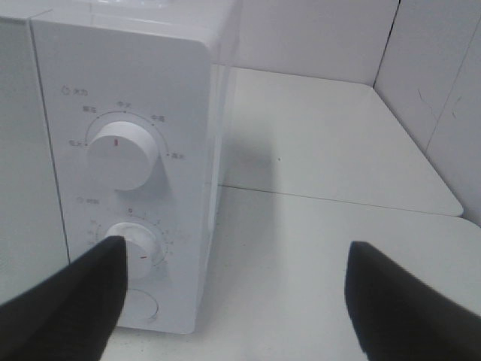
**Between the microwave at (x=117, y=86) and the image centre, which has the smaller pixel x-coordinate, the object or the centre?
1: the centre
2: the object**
2

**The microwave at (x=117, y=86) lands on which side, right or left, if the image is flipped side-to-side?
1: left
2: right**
2

